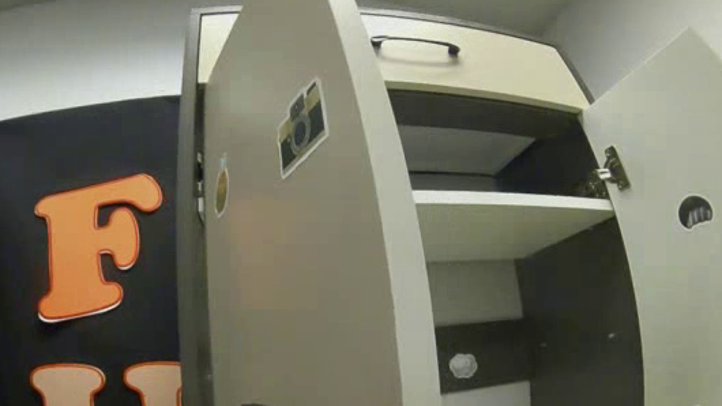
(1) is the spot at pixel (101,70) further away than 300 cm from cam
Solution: nope
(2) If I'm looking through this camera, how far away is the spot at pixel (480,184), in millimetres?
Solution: 831 mm
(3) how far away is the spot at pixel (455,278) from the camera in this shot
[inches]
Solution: 29.4 in
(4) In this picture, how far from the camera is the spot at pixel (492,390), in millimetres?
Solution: 681 mm
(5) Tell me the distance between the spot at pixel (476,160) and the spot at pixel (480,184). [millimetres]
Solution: 83 mm
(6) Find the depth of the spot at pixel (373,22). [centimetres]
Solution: 57.0 cm
